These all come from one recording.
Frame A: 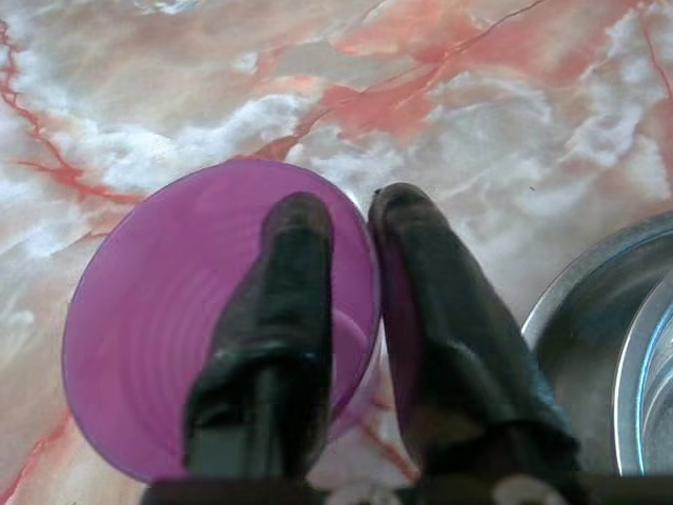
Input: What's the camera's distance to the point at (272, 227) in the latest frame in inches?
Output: It's roughly 3.4 inches from the lens.
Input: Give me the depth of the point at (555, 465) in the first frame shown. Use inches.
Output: The camera is 2.4 inches from the point at (555, 465) in the first frame shown.
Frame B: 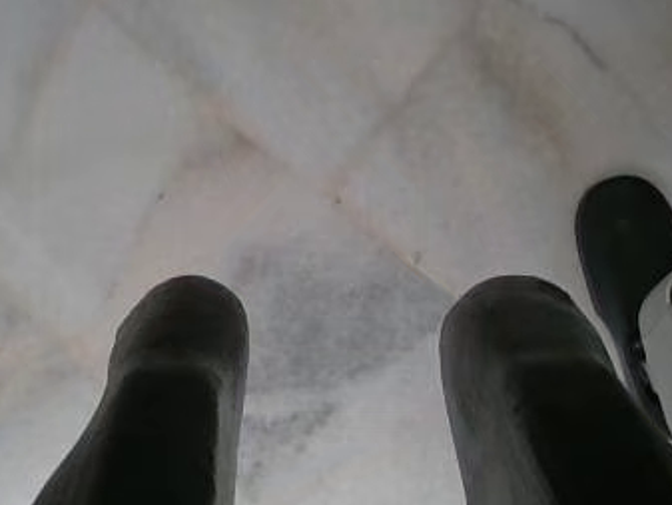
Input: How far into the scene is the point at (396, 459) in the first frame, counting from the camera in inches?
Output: 5.8 inches from the camera.
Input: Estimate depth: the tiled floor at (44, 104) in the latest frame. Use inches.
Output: The tiled floor at (44, 104) in the latest frame sits about 26.0 inches away.
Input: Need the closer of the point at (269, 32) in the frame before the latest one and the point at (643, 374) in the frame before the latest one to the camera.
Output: I'd say the point at (643, 374) in the frame before the latest one.
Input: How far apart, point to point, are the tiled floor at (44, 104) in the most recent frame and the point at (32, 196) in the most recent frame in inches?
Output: approx 3.0 inches
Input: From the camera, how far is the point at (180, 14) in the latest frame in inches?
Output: 25.0 inches or so.
